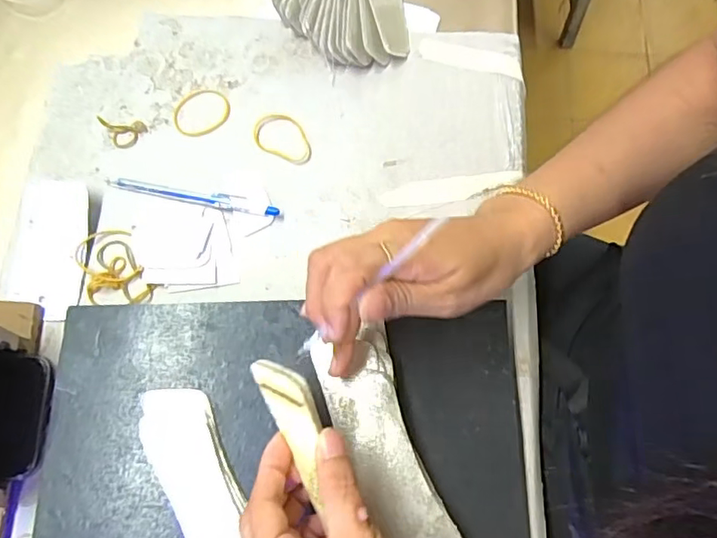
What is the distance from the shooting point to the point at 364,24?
448 millimetres

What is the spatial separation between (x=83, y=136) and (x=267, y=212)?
0.165 meters

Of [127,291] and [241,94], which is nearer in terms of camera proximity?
[127,291]

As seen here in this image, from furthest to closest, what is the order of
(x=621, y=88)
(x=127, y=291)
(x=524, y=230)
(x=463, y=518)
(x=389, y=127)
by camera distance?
(x=621, y=88) > (x=389, y=127) > (x=127, y=291) > (x=463, y=518) > (x=524, y=230)

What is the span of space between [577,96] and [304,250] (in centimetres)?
114.2

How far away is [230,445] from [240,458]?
1.0 cm

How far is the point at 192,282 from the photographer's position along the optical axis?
0.403m

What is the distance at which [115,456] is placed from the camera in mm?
351

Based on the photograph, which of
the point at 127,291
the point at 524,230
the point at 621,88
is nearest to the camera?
the point at 524,230

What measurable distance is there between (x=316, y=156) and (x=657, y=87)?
241 millimetres

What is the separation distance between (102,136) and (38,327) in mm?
157

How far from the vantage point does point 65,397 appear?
1.176 ft

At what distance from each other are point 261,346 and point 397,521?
0.459 ft

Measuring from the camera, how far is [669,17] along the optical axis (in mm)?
1414

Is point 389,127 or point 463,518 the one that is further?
point 389,127

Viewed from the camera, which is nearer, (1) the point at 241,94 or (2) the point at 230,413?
(2) the point at 230,413

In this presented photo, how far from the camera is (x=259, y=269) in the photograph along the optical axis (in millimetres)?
412

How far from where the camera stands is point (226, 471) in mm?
344

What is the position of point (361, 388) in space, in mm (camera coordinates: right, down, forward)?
(2, 75, 344)

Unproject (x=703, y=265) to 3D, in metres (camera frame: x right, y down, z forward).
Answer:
(0.136, -0.001, 0.219)

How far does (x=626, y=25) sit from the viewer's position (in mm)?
1395

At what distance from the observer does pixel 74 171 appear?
0.429 metres

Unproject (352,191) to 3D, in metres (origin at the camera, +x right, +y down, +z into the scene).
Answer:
(-0.005, -0.061, 0.431)
